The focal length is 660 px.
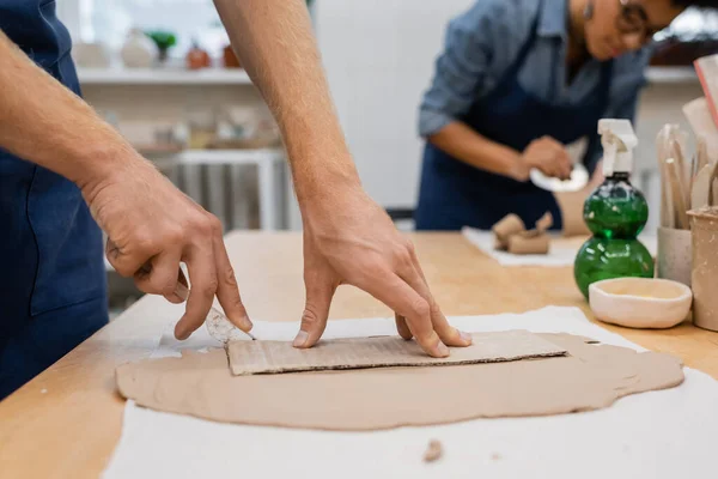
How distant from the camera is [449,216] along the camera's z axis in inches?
81.0

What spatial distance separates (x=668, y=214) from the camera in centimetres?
94

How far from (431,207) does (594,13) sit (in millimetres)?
728

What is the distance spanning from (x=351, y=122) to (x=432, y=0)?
64cm

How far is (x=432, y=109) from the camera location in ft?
6.26

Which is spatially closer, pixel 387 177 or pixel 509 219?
pixel 509 219

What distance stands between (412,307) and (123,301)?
2.75 metres

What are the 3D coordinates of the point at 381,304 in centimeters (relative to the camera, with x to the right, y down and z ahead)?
(3, 10, 98)

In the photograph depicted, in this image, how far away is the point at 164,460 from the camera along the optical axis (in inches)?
18.9

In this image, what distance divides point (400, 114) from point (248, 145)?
69 centimetres

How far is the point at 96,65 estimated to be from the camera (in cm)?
299

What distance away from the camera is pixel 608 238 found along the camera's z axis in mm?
972

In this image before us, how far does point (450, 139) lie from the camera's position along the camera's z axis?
1887mm

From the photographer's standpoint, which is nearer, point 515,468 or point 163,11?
point 515,468

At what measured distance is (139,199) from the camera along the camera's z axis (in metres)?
0.64

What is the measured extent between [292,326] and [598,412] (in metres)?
0.40

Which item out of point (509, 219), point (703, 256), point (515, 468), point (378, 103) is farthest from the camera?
point (378, 103)

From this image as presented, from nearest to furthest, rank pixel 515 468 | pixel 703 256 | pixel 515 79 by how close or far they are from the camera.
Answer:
pixel 515 468 → pixel 703 256 → pixel 515 79

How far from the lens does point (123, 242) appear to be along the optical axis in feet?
2.09

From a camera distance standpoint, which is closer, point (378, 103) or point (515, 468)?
point (515, 468)

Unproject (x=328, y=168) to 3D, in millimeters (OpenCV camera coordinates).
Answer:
(-35, -82, 767)

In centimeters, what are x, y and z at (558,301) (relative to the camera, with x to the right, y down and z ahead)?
(30, 9, 101)

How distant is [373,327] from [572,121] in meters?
1.41
